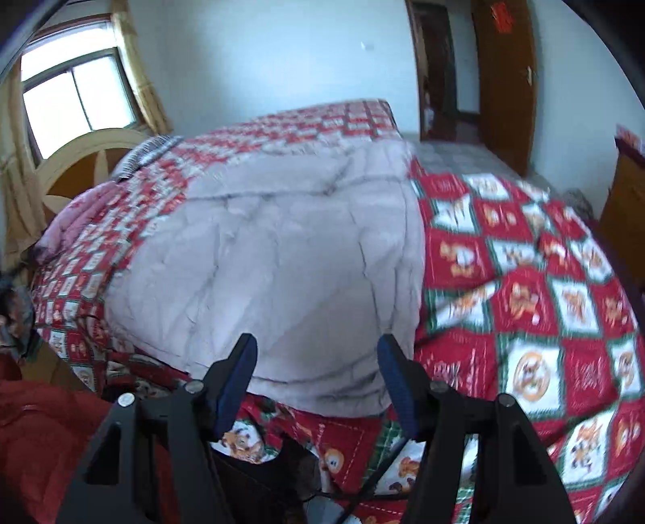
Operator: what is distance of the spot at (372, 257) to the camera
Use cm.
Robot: Around 22.9 cm
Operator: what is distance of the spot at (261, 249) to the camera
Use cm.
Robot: Around 26.5 cm
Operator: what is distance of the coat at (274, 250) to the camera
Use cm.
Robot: Around 25.8 cm
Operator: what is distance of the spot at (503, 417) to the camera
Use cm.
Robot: Around 5.1 cm
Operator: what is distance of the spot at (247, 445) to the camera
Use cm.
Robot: Around 18.0 cm
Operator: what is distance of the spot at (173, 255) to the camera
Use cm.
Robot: Around 30.6 cm
